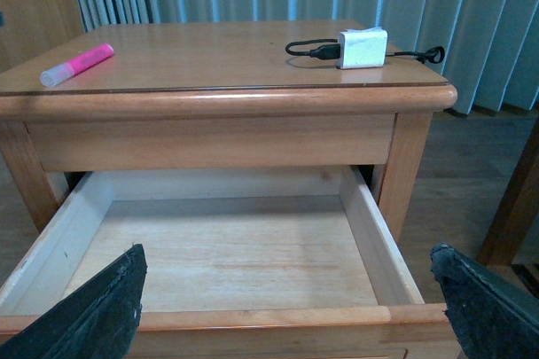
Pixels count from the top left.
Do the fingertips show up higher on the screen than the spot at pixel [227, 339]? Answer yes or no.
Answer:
yes
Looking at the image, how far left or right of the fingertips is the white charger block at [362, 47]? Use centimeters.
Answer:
10.3 cm to the right
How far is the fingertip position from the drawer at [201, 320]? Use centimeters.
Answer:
15.6 cm
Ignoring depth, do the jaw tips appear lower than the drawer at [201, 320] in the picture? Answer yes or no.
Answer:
no
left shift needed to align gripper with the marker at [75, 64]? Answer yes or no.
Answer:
yes
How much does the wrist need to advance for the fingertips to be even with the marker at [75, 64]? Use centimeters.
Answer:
30.6 cm
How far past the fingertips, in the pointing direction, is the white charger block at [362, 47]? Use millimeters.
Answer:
314 mm
